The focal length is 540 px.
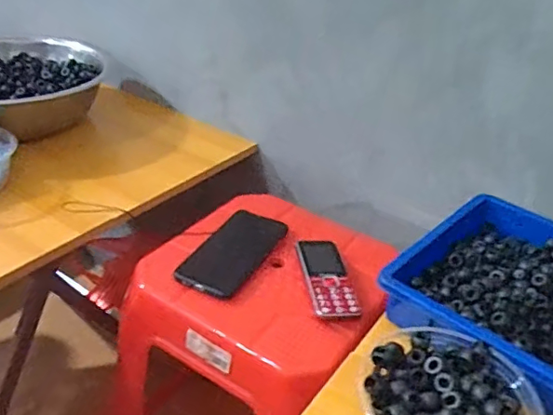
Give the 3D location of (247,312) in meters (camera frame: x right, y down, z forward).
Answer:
(-0.033, 0.118, 0.607)

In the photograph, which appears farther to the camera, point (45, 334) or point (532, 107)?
point (45, 334)

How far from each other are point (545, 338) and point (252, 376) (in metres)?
0.290

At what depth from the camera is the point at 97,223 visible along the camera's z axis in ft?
2.197

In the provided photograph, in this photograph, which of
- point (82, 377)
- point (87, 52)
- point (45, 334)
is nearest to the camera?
point (87, 52)

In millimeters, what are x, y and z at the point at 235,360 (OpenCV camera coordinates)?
(-44, 163, 571)

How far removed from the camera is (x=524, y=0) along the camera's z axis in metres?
0.590

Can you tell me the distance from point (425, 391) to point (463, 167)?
0.367m

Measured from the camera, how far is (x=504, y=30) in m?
0.612

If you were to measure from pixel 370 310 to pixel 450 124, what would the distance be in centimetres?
26.2

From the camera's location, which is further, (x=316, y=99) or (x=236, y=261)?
(x=316, y=99)

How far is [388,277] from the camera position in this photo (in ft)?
1.734

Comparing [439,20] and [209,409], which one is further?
[209,409]

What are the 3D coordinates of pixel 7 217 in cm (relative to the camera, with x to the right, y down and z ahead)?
(-34.0, 1.2, 67.9)

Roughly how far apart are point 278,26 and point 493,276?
45.3cm

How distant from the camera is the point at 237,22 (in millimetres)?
822

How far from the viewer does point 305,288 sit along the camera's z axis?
61.8 centimetres

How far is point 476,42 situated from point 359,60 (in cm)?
14.6

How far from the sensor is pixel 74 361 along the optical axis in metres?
1.339

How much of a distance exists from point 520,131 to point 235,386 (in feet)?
1.458

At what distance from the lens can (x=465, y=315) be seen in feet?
1.670

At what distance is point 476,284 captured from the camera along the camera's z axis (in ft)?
1.760

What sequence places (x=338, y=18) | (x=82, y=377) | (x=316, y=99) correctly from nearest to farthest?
(x=338, y=18), (x=316, y=99), (x=82, y=377)
